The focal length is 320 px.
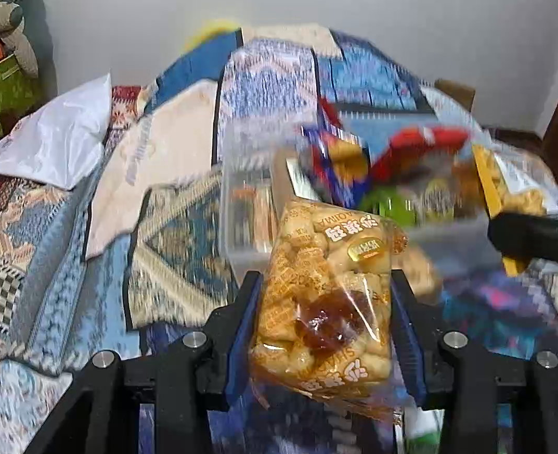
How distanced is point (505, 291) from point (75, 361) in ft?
1.215

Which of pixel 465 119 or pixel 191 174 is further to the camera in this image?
pixel 465 119

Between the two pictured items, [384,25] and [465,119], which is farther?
[384,25]

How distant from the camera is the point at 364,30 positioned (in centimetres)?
123.3

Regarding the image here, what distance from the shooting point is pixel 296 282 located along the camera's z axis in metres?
0.109

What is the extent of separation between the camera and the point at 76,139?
0.671m

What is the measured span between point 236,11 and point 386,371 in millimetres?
1446

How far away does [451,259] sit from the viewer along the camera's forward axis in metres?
0.224

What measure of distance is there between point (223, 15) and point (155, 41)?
0.334 m

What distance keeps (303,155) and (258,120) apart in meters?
0.215

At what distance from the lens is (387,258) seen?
112 mm

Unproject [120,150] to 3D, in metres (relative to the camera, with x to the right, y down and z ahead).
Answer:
(-0.220, -0.097, 0.391)

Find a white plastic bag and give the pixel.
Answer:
[50,143]

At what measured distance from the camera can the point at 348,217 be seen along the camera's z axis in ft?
0.406

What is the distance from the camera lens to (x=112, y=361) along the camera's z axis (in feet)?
0.238

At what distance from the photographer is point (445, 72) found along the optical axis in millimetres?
1386

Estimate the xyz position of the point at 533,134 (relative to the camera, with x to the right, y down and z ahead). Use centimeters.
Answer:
(180.5, -63.9, 168.1)

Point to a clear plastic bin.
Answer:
(247, 221)

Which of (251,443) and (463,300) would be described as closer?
(251,443)
